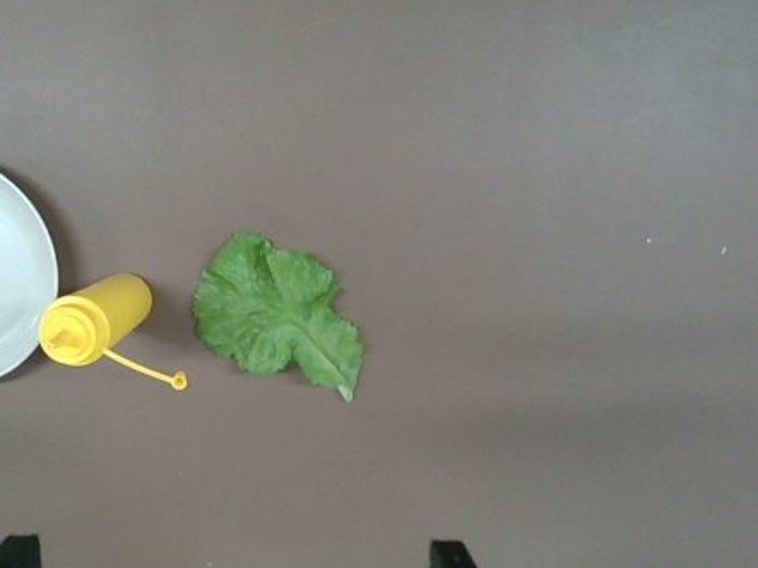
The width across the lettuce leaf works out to 0.14 meters.
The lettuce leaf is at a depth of 0.56 meters.
